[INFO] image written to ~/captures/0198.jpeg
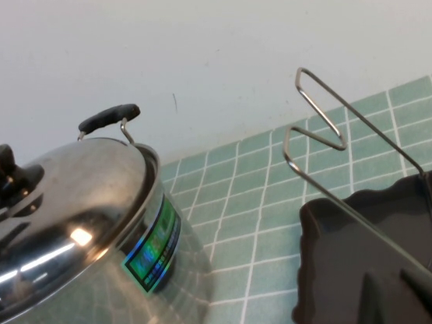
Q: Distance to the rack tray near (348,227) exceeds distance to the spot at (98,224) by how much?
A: 10.2 cm
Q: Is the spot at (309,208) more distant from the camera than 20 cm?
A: yes
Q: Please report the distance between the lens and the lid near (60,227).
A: 32.0 cm
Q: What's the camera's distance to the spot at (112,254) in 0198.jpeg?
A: 32.2 cm
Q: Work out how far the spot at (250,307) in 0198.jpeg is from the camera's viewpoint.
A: 40.0 cm
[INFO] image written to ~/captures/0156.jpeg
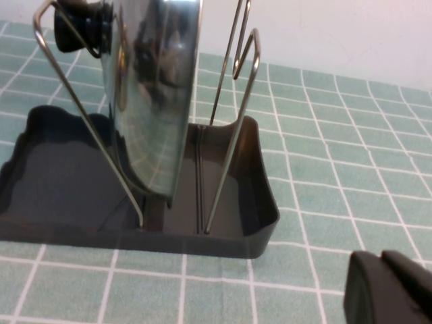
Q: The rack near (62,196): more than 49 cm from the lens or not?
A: no
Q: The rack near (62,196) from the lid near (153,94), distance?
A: 17.9 cm
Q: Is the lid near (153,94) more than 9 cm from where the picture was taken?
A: yes
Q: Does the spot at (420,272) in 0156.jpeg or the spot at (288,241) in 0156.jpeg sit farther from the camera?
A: the spot at (288,241) in 0156.jpeg
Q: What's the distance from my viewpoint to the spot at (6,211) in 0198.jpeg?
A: 34.5 cm
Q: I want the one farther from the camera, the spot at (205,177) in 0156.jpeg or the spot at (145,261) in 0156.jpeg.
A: the spot at (205,177) in 0156.jpeg
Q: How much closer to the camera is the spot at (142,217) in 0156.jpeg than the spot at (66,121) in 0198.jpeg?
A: 36.8 cm
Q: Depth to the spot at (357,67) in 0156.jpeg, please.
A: 62.6 cm
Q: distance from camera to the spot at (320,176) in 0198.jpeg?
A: 50.7 cm
